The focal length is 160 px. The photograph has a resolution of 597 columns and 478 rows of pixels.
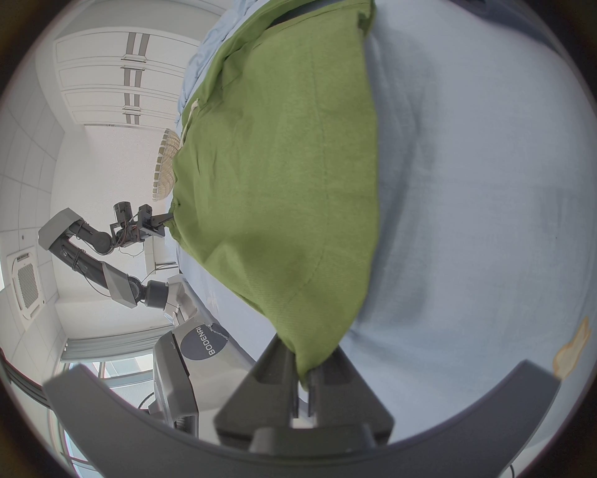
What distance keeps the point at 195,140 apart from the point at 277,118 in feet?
0.527

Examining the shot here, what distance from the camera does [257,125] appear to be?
11.3cm

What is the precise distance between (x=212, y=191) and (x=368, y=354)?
8.07 inches

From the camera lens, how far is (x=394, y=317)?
0.058 metres

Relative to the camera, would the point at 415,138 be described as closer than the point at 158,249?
Yes

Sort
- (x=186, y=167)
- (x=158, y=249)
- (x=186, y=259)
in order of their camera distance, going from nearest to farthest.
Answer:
1. (x=186, y=167)
2. (x=186, y=259)
3. (x=158, y=249)

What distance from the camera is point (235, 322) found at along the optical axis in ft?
0.544

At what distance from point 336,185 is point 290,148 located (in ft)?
0.129

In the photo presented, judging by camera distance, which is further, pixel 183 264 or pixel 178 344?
pixel 183 264

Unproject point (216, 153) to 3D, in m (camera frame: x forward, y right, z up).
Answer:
(0.158, -0.092, 0.097)

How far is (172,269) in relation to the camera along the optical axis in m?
2.620

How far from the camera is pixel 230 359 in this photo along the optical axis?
0.169 m

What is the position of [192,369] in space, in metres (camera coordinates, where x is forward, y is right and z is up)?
(0.146, -0.132, -0.164)

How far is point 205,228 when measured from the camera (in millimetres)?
179

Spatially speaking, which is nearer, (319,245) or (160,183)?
(319,245)

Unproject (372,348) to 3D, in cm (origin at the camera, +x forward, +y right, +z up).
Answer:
(6.6, 3.7, -5.4)

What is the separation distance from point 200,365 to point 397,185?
265mm

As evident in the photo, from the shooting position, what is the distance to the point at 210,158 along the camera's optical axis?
0.167 metres

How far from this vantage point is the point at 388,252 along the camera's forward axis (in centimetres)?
6.1

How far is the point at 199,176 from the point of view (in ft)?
0.629

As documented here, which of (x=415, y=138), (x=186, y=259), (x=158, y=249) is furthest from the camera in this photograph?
(x=158, y=249)

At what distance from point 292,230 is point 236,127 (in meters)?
0.127

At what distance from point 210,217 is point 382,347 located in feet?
0.653
